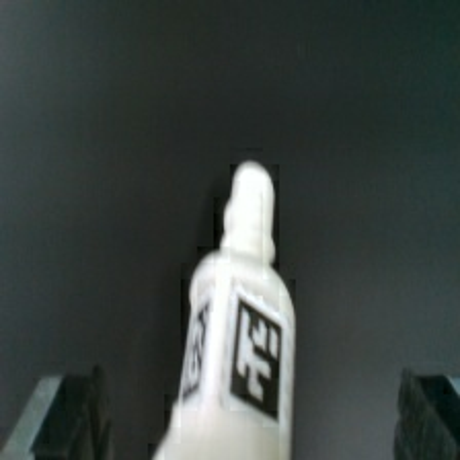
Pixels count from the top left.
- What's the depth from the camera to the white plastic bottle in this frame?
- 11.1 centimetres
